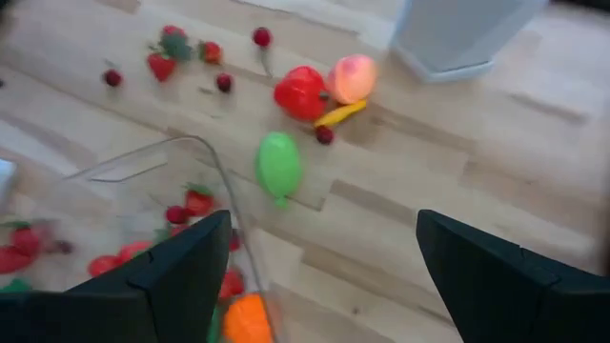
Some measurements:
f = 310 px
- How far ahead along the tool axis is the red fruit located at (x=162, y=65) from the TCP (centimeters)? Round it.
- approximately 32 centimeters
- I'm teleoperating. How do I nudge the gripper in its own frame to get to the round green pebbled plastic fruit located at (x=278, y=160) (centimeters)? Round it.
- left: 4 centimeters / down: 5 centimeters / forward: 21 centimeters
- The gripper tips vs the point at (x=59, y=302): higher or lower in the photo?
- higher
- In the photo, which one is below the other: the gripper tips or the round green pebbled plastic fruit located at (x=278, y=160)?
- the gripper tips
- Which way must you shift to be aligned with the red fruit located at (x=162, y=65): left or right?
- left
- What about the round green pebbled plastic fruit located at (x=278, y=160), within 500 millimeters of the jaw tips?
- yes
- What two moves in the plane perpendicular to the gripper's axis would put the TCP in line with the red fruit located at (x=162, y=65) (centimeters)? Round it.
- left: 19 centimeters / up: 4 centimeters
